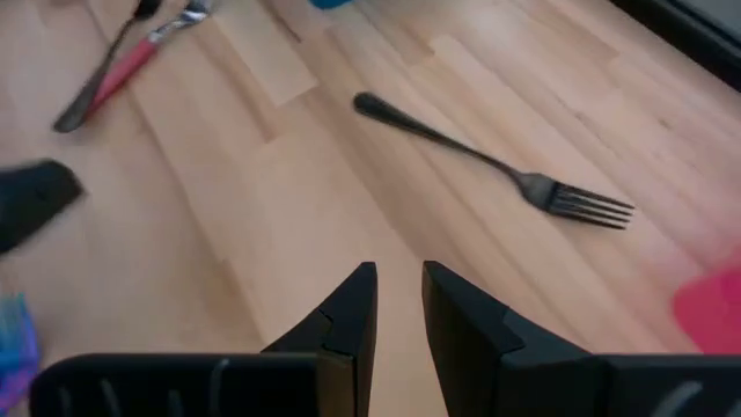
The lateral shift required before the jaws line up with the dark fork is 12.5 cm to the right.
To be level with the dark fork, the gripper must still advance 14.4 cm.
